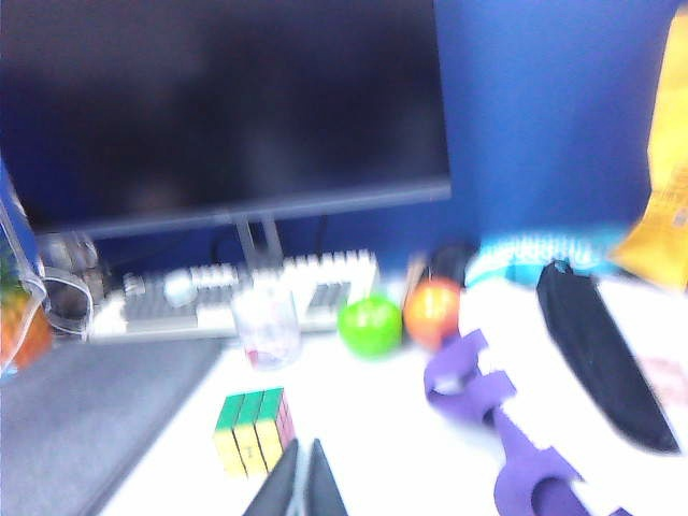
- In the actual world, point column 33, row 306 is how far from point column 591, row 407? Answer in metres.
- approx. 0.738 metres
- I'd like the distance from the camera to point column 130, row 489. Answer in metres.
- approx. 0.456 metres
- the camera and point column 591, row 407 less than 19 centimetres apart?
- no
